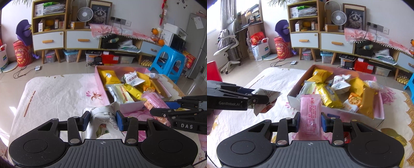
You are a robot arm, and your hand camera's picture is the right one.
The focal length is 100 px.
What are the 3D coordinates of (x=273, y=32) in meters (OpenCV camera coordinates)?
(-0.654, -1.035, 1.371)

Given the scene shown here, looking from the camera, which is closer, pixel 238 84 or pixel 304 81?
pixel 304 81

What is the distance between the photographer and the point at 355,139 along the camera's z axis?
56 mm

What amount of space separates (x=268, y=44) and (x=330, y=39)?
1.130 meters

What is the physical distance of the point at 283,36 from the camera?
1.110 m

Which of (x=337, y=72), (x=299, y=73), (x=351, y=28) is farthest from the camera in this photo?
(x=351, y=28)

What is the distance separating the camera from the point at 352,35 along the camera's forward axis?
0.794m

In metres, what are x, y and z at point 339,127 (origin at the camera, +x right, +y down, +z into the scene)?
(0.025, 0.031, 0.077)

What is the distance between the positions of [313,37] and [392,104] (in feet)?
3.323

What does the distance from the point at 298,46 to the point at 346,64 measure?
637 millimetres

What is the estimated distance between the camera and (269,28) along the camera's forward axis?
1.335 m

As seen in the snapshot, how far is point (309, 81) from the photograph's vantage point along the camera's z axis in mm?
296

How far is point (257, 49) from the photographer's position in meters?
1.337

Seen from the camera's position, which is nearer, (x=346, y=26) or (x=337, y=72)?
(x=337, y=72)

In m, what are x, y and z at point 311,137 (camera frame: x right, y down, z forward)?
(0.000, 0.058, 0.112)

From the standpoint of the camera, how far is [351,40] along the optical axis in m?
0.826

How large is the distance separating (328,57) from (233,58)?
209.7cm

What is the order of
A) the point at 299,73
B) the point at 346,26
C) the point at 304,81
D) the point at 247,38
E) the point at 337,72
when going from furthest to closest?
1. the point at 247,38
2. the point at 346,26
3. the point at 299,73
4. the point at 337,72
5. the point at 304,81

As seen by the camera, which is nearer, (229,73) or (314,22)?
(314,22)

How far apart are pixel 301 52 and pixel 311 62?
0.661 feet

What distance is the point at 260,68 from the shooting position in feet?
4.080

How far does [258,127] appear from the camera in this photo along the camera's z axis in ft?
0.247

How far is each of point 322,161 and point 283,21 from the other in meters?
1.446
